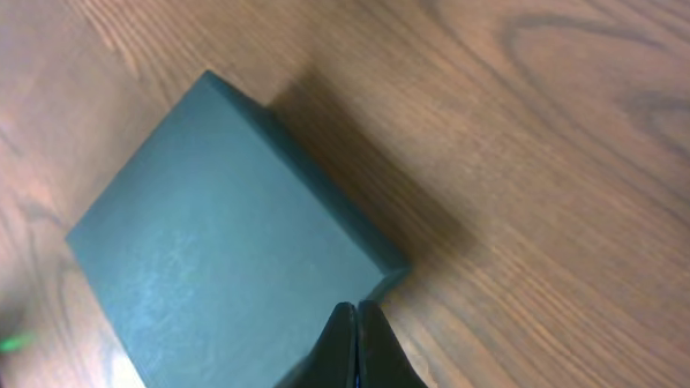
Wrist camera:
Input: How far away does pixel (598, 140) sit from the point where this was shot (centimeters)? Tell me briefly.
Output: Approximately 25.6 centimeters.
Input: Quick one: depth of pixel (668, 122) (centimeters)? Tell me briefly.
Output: Approximately 24.3 centimeters.
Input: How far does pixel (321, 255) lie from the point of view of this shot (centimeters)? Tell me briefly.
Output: 22.6 centimeters or so.
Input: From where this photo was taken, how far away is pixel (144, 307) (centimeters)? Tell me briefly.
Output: Estimated at 26.7 centimeters.
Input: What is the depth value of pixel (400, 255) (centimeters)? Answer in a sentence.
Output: The camera is 28.2 centimeters from pixel (400, 255).
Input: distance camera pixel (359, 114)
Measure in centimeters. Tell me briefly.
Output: Close to 32.1 centimeters.
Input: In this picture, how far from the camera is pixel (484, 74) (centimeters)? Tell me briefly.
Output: 28.9 centimeters from the camera.
